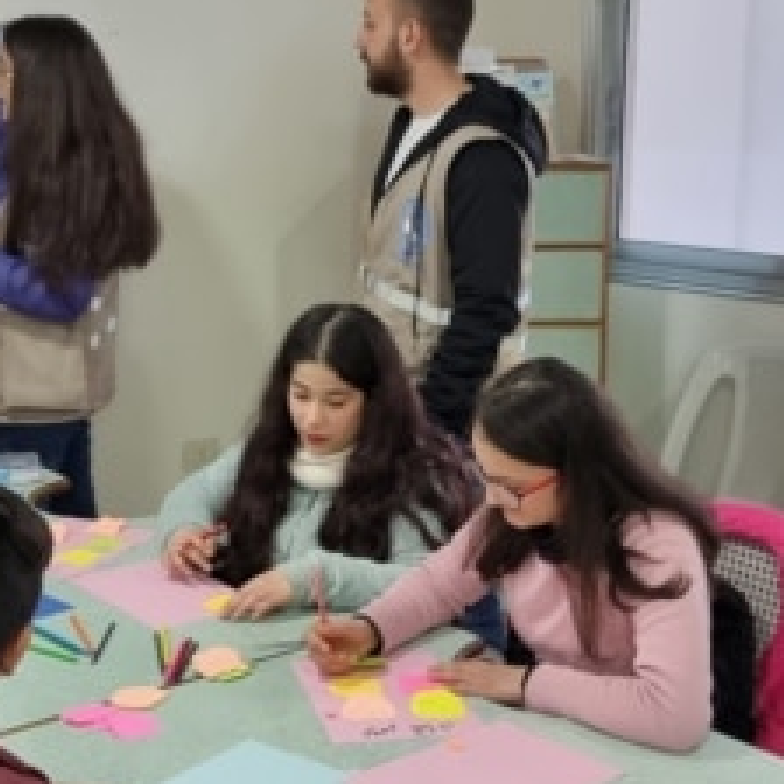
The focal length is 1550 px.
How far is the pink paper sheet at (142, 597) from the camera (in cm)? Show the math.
Edge pixels: (87, 569), (215, 617)
Actual size ≈ 21.8 cm
Size in pixels = sqrt((215 - 87)^2 + (617 - 569)^2) = 137 px
Distance = focal length * actual size / size in pixels = 1550 * 21.8 / 137 = 246.6 cm
